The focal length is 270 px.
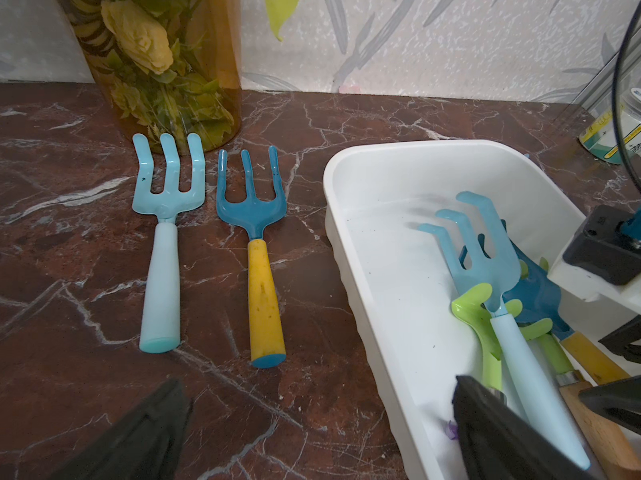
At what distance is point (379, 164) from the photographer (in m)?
0.27

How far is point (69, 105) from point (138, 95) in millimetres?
133

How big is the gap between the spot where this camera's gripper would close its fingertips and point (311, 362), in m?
0.13

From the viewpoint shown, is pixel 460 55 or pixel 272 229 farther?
pixel 460 55

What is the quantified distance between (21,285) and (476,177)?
448 millimetres

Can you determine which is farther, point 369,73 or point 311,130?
point 369,73

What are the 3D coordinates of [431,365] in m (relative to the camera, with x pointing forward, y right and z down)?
(0.229, 0.093, 0.100)

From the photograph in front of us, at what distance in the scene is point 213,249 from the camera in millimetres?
254

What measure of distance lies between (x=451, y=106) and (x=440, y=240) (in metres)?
0.32

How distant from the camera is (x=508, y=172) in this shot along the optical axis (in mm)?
309

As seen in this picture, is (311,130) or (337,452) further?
(311,130)

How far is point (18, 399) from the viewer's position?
172 mm

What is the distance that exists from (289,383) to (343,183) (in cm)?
17.2

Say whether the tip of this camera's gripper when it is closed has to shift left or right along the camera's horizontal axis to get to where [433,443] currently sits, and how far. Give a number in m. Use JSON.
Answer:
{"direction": "right", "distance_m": 0.083}

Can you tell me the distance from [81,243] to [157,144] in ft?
0.40

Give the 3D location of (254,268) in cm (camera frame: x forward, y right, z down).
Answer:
(23.1, -5.7, 2.3)

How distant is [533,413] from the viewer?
0.20 m

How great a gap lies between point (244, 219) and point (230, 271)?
0.171 ft

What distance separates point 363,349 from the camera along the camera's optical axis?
0.748 feet

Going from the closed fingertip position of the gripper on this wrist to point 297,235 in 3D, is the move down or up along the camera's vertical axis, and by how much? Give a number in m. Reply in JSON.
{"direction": "up", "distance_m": 0.054}

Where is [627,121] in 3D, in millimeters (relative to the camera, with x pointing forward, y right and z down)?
(438, 497, -180)

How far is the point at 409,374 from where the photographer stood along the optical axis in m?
0.22

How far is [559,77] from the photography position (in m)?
0.58

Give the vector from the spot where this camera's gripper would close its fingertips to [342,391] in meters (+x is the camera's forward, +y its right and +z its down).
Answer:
(0.113, 0.017, 0.059)

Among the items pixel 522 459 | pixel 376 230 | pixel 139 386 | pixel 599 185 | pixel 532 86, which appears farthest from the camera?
pixel 532 86

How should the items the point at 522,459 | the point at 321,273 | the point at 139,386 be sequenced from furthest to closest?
1. the point at 321,273
2. the point at 139,386
3. the point at 522,459

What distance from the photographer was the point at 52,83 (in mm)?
336
